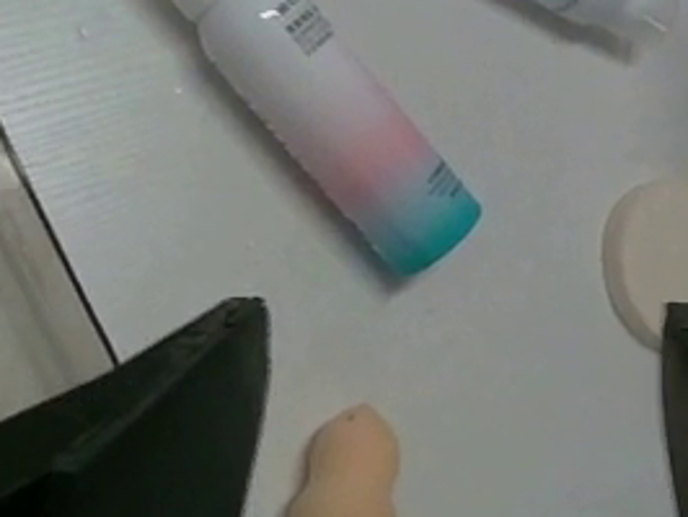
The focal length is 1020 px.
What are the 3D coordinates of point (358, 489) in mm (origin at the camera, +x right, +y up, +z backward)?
(6, -84, -378)

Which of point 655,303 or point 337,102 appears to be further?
point 655,303

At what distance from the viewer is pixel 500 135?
0.465 metres

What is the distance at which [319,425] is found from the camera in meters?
0.405

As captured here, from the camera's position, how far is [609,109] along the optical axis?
19.68 inches

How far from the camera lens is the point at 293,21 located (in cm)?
37.7

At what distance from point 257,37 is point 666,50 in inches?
10.01

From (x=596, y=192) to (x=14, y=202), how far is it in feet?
0.867

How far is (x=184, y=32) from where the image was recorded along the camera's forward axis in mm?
404

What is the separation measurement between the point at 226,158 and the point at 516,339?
15.1cm

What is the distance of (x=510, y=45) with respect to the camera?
0.477 meters

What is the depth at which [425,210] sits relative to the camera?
0.392 metres

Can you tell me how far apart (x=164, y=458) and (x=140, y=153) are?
0.943 feet

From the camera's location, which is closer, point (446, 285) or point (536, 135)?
point (446, 285)

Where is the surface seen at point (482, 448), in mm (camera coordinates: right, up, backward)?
(60, -81, -436)

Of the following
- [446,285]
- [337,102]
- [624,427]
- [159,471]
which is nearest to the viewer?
[159,471]

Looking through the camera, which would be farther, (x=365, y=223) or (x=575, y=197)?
(x=575, y=197)

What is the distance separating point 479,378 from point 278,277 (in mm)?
101

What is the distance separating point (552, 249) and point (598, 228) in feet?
0.105

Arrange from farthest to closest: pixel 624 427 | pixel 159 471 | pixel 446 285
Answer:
pixel 624 427
pixel 446 285
pixel 159 471

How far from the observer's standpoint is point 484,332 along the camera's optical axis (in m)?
0.445

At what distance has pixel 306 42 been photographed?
14.86 inches

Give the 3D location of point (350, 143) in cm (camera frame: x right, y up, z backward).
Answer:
(0.3, 4.3, -38.5)
